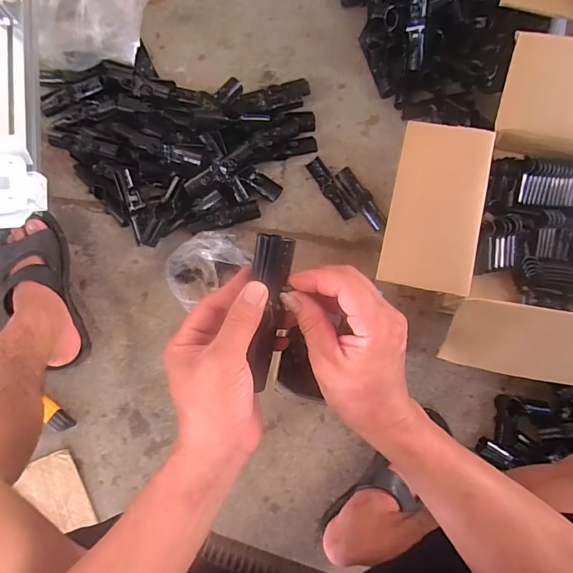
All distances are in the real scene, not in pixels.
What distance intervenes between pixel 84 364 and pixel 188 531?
1.654ft

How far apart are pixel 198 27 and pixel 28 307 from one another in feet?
2.098

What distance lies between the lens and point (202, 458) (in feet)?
0.907

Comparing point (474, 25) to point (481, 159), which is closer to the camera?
point (481, 159)

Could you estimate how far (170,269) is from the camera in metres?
0.710

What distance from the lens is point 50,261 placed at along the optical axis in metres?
0.672

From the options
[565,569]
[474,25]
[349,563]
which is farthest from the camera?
[474,25]

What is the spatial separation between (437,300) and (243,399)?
512mm

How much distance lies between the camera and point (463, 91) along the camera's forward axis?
30.52 inches

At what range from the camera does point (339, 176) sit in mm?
744

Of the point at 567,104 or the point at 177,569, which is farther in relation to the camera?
the point at 567,104

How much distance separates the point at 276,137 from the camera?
724mm

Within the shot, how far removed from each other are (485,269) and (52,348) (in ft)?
2.226

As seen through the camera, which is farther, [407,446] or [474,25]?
[474,25]

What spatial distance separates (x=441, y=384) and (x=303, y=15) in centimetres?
78.3

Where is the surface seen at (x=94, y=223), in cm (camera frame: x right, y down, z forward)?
(-35.3, -11.5, 72.8)

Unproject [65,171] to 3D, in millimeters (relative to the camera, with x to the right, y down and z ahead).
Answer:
(-413, -215, 740)

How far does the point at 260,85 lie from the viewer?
0.775 metres

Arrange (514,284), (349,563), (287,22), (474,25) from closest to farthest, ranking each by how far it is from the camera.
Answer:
(349,563) → (514,284) → (474,25) → (287,22)

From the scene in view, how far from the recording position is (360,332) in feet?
0.942

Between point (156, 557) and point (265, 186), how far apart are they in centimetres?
59.3

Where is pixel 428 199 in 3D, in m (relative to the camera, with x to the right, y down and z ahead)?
(0.211, -0.130, 0.589)

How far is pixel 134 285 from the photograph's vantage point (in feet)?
2.392
